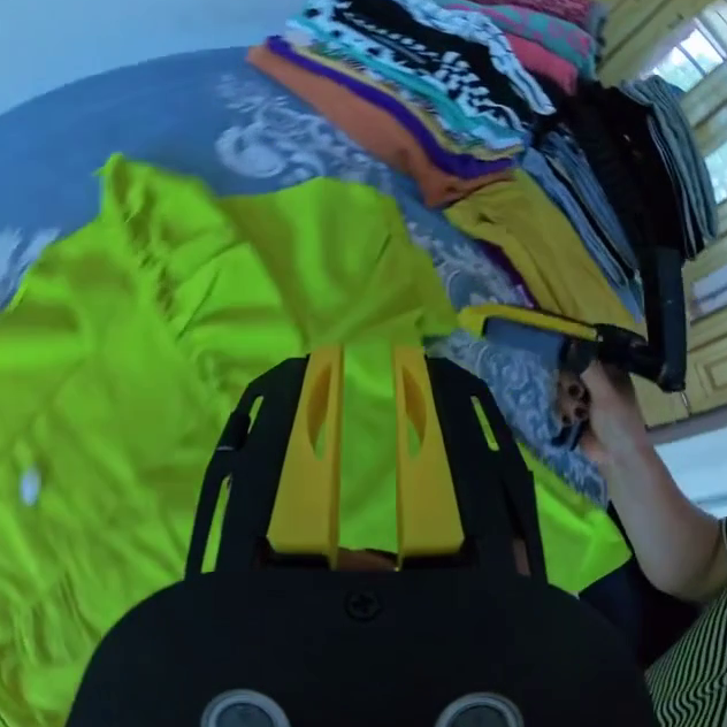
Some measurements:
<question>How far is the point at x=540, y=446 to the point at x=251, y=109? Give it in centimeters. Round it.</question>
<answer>73 cm</answer>
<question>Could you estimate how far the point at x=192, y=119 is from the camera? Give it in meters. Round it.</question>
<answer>0.38 m</answer>
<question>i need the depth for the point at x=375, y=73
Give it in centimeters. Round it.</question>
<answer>41 cm</answer>
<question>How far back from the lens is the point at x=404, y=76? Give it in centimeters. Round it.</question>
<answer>39 cm</answer>
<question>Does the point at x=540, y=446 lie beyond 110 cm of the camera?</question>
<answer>no</answer>
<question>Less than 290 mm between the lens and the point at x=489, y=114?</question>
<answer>no</answer>
